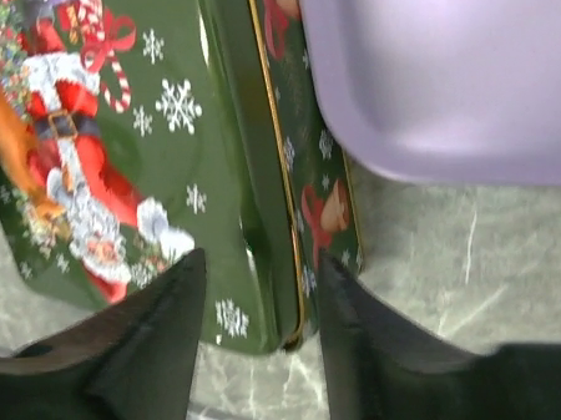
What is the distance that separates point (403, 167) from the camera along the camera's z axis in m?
0.180

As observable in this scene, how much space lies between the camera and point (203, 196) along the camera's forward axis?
0.518 ft

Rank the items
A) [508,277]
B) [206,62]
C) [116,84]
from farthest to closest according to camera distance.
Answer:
1. [508,277]
2. [116,84]
3. [206,62]

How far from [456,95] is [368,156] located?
3.8cm

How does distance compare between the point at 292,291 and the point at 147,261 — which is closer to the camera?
the point at 292,291

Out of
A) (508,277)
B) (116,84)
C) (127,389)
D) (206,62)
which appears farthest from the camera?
(508,277)

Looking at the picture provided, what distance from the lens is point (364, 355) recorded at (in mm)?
74

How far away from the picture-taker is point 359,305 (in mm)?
100

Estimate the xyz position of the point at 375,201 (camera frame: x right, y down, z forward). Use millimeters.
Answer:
(39, -4, 202)

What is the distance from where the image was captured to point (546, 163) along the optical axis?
0.513 feet

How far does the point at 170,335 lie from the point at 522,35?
0.131m

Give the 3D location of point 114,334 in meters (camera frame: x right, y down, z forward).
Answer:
(-0.029, 0.022, 0.085)

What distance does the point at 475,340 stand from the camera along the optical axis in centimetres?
20.6

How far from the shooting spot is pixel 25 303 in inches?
18.34

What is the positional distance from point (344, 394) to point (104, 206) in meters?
0.139

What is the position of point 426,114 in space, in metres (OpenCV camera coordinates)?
(0.051, -0.034, 0.171)

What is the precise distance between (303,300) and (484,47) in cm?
10.1

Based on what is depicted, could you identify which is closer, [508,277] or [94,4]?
[94,4]

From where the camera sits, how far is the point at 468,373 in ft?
0.121

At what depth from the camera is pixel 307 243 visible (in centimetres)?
16.8

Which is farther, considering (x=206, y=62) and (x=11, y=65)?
(x=11, y=65)

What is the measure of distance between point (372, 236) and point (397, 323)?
0.398 ft

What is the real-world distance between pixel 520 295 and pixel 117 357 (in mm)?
162
